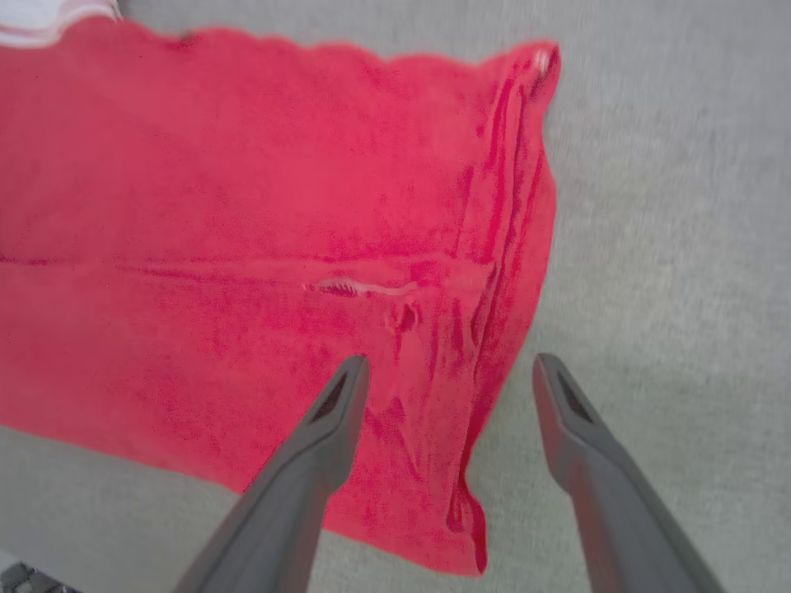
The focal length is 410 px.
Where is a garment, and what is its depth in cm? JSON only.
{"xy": [248, 208], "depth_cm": 19.4}
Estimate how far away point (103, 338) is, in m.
0.186
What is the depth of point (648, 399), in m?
0.161
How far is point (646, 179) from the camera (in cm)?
17.8
